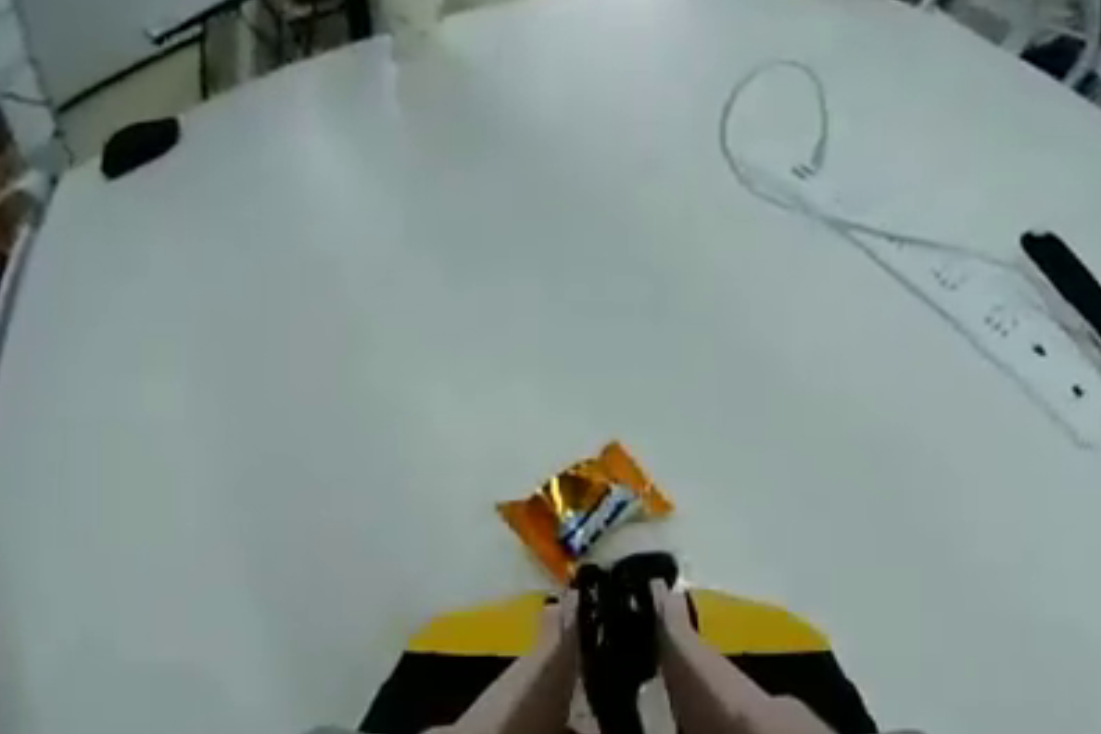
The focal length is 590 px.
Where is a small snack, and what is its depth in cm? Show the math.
Position in the image: (599, 493)
Endpoints: (528, 546), (642, 470)
Size in pixels = sqrt((642 - 528)^2 + (546 - 470)^2) = 137 px
Real size: about 3.6 cm
Depth = focal length * real size / size in pixels = 590 * 3.6 / 137 = 15.5 cm
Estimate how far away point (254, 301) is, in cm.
29.7
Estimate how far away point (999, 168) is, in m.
0.414
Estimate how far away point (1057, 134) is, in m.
0.480
